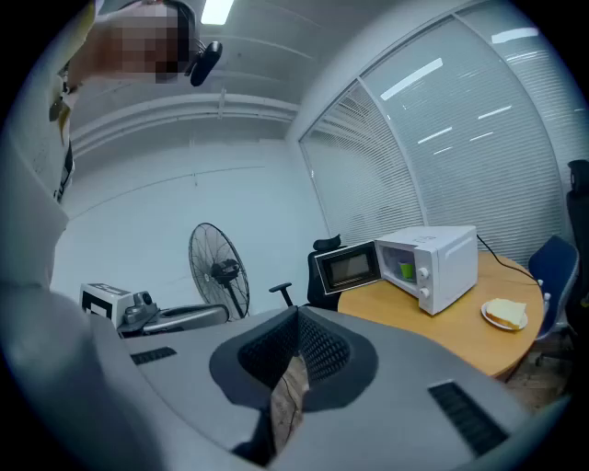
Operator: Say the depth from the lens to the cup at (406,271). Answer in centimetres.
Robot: 57.0 centimetres.
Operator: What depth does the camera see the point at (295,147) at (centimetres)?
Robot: 192.6 centimetres.
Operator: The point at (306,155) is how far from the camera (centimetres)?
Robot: 182.7 centimetres.
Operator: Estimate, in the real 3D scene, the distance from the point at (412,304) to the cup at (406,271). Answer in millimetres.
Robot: 164 millimetres.
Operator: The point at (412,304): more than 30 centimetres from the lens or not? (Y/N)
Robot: Y.
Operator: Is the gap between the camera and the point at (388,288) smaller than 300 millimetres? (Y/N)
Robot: N.
